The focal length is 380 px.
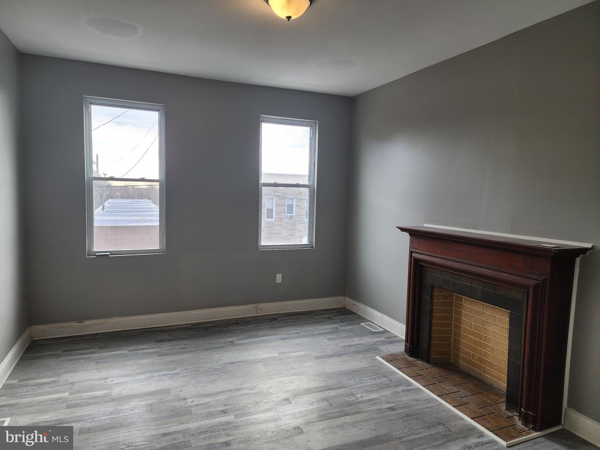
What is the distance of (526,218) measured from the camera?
8.96ft

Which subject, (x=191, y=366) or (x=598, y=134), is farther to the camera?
(x=191, y=366)

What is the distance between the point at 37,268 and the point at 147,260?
0.99m

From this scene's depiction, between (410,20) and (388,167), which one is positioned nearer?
(410,20)

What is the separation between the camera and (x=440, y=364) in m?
3.35

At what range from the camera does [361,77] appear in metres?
3.99

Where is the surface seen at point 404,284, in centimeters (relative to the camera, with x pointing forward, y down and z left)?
(398, 61, -108)

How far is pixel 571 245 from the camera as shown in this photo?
240 cm

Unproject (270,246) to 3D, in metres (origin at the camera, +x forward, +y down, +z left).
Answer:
(4.67, 0.26, 0.36)

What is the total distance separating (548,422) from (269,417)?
179 centimetres

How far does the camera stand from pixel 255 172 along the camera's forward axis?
4488mm

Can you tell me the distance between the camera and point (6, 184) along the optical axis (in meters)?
3.11

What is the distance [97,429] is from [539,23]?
3.89m

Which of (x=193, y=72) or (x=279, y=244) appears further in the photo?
(x=279, y=244)

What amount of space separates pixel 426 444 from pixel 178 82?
3.89 m

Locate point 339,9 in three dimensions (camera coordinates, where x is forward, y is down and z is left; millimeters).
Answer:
(2508, -1408, -261)

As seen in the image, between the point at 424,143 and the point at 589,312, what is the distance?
1970mm

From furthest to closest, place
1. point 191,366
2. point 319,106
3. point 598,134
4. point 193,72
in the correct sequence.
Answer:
point 319,106 → point 193,72 → point 191,366 → point 598,134

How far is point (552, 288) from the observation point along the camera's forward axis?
235cm

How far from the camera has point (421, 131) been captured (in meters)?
3.73

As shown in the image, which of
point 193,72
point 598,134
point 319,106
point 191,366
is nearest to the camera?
point 598,134

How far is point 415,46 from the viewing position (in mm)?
3098

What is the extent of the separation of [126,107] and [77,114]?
0.45 metres
